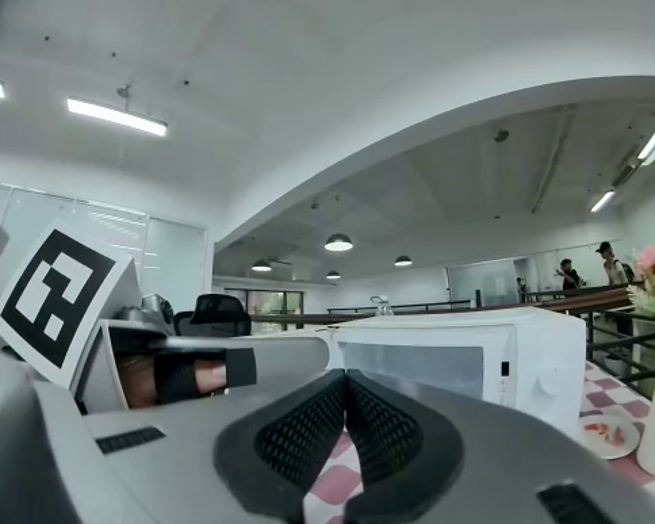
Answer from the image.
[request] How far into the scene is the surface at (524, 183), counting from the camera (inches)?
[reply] 110.3 in
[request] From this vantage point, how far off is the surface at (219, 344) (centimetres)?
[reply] 9.2 cm
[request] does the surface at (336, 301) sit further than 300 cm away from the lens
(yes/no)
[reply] yes
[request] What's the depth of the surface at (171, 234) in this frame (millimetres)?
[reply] 2764 mm
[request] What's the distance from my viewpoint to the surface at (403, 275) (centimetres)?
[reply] 538.2 cm
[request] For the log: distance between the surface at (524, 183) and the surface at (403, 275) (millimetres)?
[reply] 3641 mm
